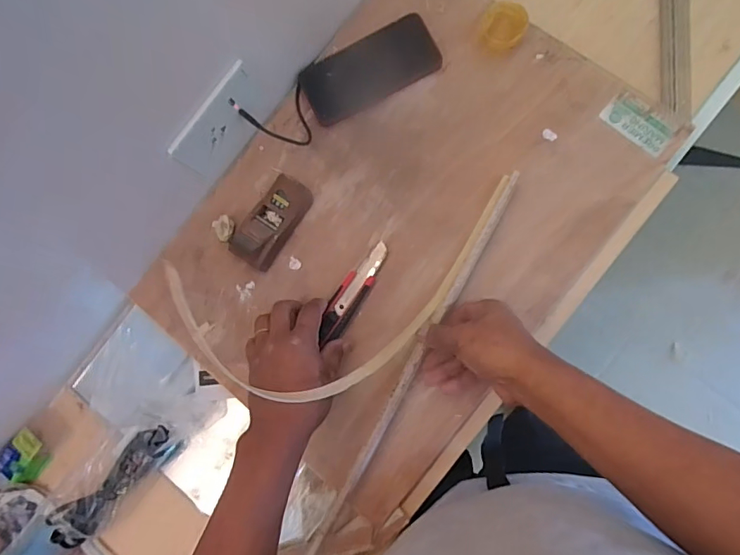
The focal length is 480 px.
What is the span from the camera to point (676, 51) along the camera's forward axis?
0.536m

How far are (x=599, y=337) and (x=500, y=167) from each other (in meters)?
0.887

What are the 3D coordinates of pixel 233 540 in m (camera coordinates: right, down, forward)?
(-0.103, 0.198, 0.363)

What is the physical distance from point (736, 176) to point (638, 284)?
0.363m

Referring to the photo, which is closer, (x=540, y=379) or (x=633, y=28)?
(x=540, y=379)

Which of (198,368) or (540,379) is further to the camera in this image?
(198,368)

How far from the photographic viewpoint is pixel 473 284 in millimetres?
514

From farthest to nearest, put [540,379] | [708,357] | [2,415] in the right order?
[708,357]
[2,415]
[540,379]

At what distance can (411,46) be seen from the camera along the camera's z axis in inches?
21.39

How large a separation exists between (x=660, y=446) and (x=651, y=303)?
1043 millimetres

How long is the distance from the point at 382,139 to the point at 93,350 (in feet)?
1.404

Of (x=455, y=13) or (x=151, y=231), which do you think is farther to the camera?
(x=151, y=231)

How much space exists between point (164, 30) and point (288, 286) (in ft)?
1.137

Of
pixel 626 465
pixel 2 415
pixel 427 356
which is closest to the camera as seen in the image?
pixel 626 465

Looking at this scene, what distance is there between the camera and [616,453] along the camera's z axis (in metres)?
0.331

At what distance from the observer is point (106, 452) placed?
0.546 m

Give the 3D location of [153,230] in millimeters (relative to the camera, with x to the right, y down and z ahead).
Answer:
(-281, -61, 628)

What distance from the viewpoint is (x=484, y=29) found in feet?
1.741

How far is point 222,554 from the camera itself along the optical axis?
357 millimetres

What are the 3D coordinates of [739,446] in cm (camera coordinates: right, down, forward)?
(90.5, 41.2, 114.2)

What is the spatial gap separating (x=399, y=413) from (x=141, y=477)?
30.7 cm

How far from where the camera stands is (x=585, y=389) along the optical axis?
0.353 metres

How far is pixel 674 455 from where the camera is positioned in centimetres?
30.6
